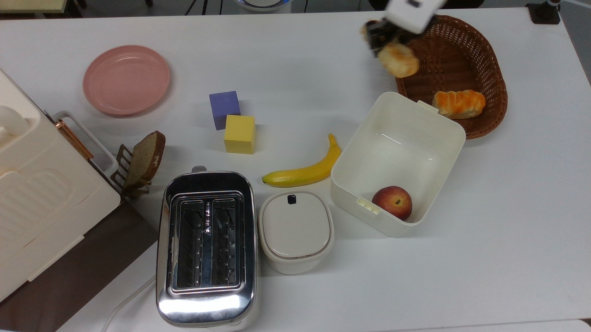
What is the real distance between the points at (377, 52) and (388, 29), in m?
0.078
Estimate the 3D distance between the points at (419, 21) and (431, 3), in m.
0.032
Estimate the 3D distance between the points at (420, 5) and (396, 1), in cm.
3.6
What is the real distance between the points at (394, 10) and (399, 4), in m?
0.010
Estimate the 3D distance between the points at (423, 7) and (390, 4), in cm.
4.9
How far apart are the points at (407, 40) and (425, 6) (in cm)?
18.0
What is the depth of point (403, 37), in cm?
80.0
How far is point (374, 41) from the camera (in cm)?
76.1
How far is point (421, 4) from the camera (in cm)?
61.4
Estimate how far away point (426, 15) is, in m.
0.614
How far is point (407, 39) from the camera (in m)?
0.788
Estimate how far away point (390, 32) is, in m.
0.749
